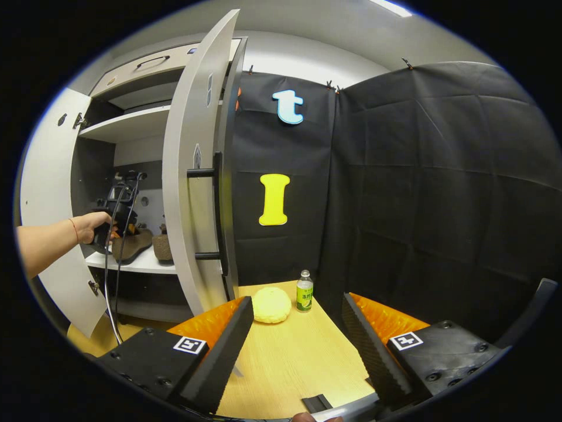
Tell me the distance from the viewpoint to pixel (x=192, y=173). Report lengths in inches.
6.6 inches
How much farther from the camera is pixel (x=328, y=82) than pixel (x=420, y=149), in inches?
18.6 inches
Between pixel (x=276, y=346) and pixel (x=311, y=85), how much farther out is the latter, in inches?
20.5 inches
Could you estimate how far pixel (x=384, y=232) is from the camera, in inches?
32.0 inches
the depth at the wooden table at pixel (x=293, y=357), in inches?
17.6 inches
